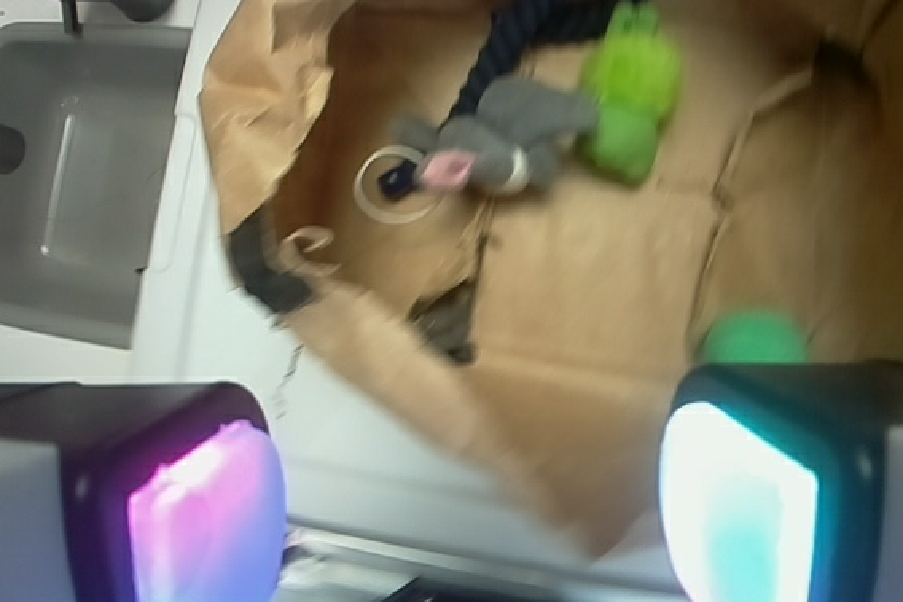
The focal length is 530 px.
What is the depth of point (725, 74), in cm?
25.4
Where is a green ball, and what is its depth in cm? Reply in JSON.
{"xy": [746, 335], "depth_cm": 20.6}
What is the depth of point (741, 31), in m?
0.254
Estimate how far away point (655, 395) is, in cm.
23.7
